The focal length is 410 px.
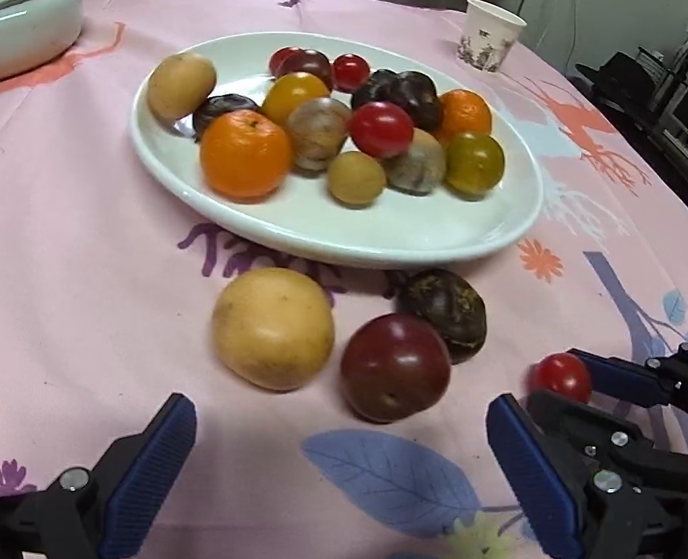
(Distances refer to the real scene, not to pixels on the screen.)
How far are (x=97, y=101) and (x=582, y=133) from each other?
46.5cm

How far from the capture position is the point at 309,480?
0.130 metres

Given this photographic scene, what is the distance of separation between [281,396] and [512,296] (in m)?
0.135

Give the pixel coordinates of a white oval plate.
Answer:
(512,210)

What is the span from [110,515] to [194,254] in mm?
130

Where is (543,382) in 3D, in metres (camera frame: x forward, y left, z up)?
(0.162, -0.090, -0.046)

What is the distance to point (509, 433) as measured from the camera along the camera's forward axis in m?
0.097

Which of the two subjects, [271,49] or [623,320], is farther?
[271,49]

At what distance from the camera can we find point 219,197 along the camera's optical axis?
187 millimetres

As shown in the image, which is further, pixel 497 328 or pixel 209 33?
pixel 209 33

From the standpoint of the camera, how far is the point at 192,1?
381 millimetres

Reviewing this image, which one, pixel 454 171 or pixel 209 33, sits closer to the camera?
pixel 454 171

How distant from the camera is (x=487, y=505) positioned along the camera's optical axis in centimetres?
13.5

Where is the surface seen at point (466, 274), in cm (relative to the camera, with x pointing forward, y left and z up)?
(20.9, -6.5, 0.3)

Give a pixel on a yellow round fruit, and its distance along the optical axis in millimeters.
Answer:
[272,327], 132 millimeters

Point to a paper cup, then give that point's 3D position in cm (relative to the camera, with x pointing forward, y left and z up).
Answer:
(492, 33), at (36.8, -16.5, 27.2)

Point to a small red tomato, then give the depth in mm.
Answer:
(562, 377), 158 mm

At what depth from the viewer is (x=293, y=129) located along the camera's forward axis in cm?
19.4

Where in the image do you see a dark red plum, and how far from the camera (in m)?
(394, 367), 0.130 m

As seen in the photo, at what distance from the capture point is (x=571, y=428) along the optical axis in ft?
0.450

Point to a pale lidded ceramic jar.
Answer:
(20, 27)

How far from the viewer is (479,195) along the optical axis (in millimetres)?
243

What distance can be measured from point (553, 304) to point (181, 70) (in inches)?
9.64
